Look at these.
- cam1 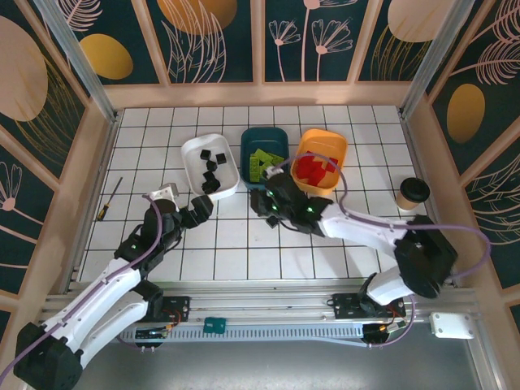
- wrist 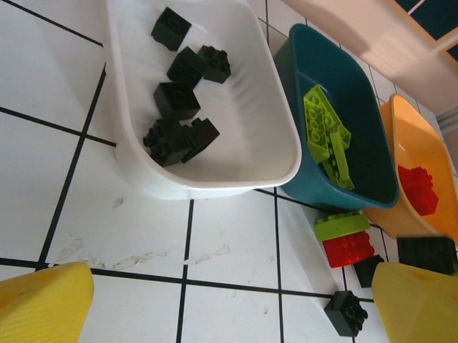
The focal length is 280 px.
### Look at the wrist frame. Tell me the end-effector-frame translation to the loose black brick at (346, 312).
Right: 11.5 centimetres, down: 17.5 centimetres, forward: 11.9 centimetres

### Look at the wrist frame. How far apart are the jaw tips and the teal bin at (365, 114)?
Approx. 38.9 centimetres

